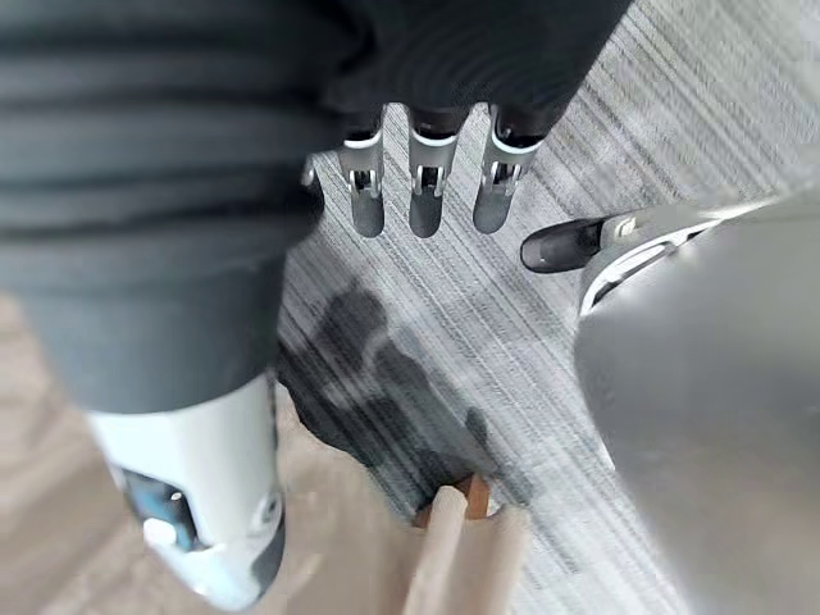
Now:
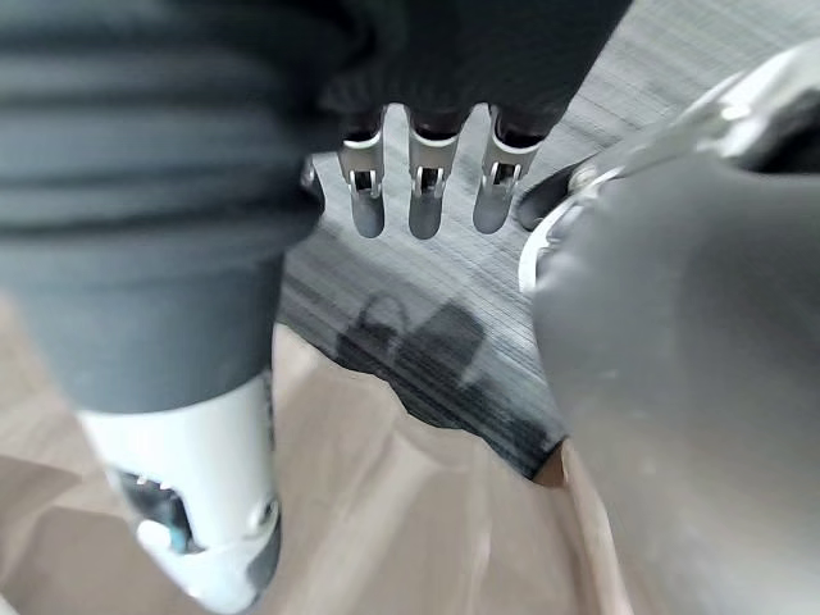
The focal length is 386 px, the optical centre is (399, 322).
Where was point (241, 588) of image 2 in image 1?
on the gripper
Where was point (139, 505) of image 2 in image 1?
on the gripper
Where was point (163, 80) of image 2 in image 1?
on the gripper
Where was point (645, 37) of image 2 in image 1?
[678, 124]
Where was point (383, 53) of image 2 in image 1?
on the gripper
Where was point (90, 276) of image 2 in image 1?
on the gripper
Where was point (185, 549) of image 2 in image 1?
on the gripper
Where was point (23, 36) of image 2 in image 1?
on the gripper
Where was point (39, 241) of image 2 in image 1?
on the gripper
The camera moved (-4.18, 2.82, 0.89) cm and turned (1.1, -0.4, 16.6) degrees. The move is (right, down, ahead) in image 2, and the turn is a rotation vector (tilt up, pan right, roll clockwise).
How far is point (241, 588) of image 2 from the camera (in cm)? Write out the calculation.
Match in image 1: it moves with the camera, so can't triangulate
Depth: about 7.4 cm
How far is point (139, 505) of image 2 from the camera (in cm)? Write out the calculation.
Match in image 1: it moves with the camera, so can't triangulate
Depth: about 6.2 cm
